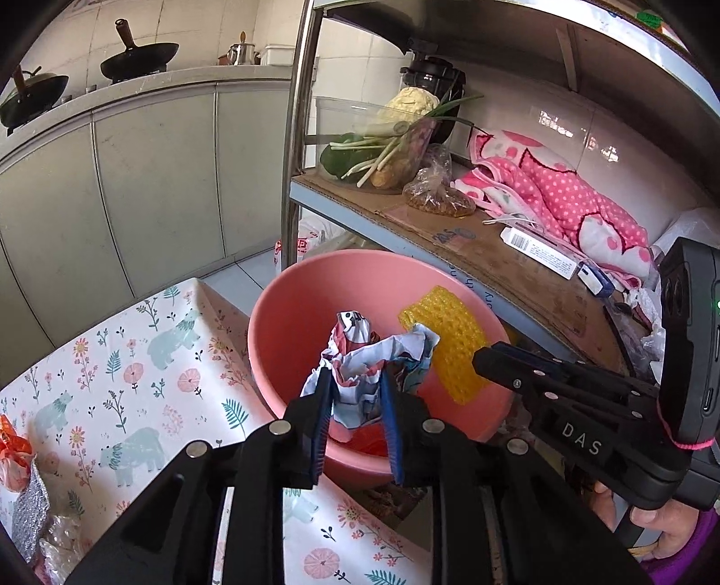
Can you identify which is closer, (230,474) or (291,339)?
(230,474)

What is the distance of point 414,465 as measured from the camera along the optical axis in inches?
2.62

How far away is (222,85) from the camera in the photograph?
0.566 m

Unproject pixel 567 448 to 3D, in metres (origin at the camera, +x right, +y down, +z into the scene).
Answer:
(0.079, 0.054, 0.072)

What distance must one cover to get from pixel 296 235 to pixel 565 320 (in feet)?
1.710

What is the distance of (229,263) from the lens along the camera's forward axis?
3.334 ft

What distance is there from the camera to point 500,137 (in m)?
0.468

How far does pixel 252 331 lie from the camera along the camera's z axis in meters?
0.188

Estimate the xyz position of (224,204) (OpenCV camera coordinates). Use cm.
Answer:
(-47.1, -35.8, 85.0)

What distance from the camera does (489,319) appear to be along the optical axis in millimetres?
250

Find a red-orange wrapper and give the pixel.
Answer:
[14,459]

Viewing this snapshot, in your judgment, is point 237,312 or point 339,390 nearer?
point 339,390

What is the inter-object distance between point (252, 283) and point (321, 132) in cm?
71.2

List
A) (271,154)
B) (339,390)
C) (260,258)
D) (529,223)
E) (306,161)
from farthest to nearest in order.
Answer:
(260,258) > (271,154) > (306,161) > (529,223) > (339,390)

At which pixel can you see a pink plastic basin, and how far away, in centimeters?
[288, 315], 24.6 centimeters

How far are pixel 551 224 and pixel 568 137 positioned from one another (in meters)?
0.233

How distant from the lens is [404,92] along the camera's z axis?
0.356 meters

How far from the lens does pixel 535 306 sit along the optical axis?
278 millimetres

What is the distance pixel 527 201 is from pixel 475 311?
0.324 meters
